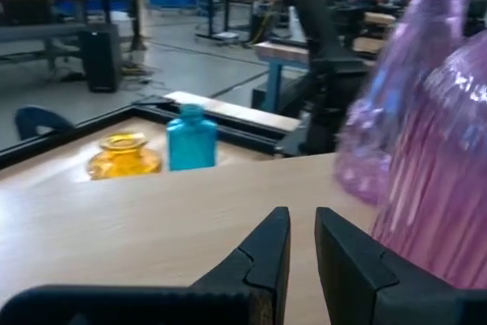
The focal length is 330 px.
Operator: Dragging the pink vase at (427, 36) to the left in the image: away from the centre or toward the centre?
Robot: Toward the centre.
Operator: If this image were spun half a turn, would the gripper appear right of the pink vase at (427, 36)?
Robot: Yes.
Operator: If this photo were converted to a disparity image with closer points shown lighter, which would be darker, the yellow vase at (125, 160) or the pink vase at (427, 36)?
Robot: The yellow vase.
